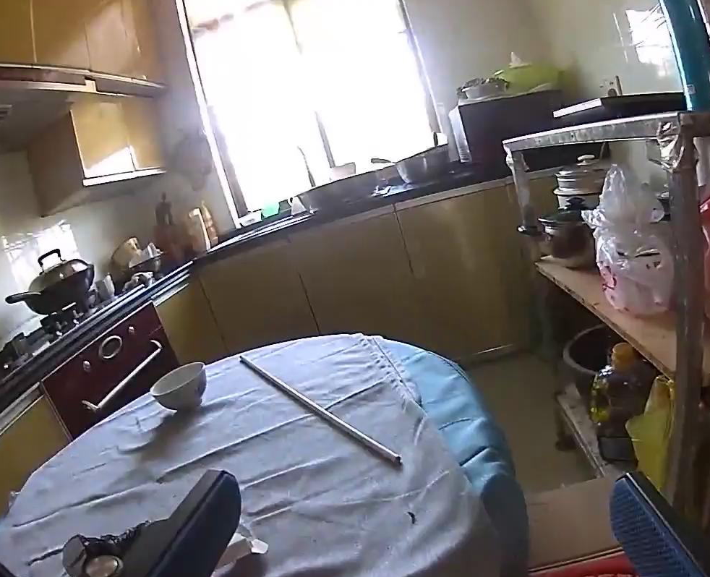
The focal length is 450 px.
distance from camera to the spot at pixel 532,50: 187.4 cm
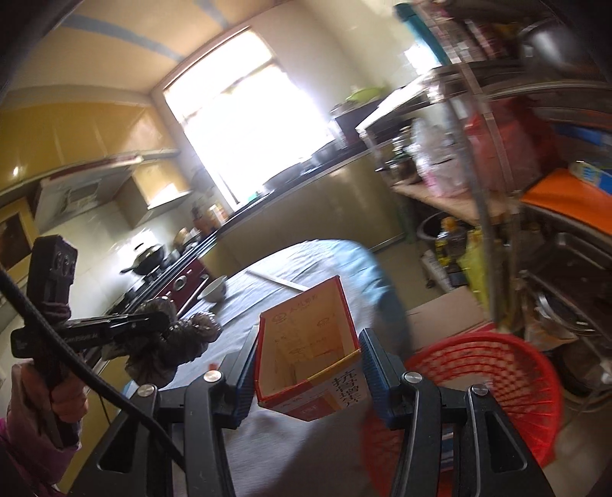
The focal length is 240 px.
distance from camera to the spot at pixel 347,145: 157.1 cm
